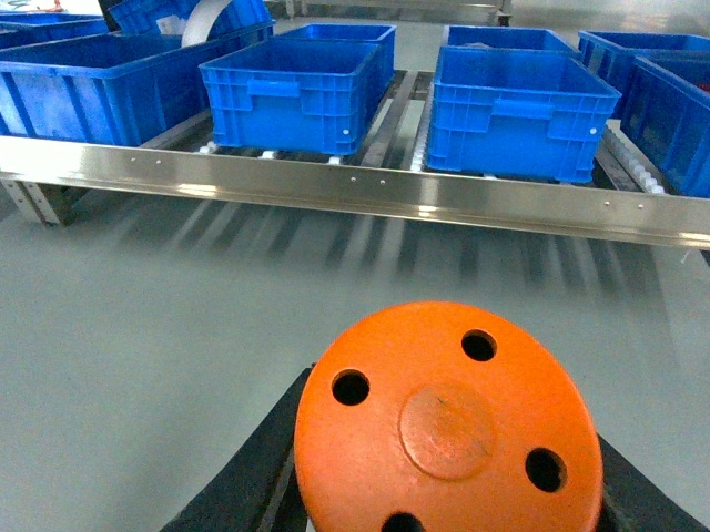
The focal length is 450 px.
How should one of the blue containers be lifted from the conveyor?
With both hands, keeping it level.
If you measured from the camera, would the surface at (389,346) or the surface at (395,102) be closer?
the surface at (389,346)
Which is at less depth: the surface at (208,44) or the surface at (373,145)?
the surface at (373,145)
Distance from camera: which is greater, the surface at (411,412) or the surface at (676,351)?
the surface at (676,351)
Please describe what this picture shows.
The picture shows several blue plastic crates on a metal roller conveyor above a smooth grey floor, with a round orange part with dark holes in the foreground.
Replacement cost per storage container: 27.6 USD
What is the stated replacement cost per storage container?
27.6 USD
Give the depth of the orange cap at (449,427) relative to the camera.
2.6 in
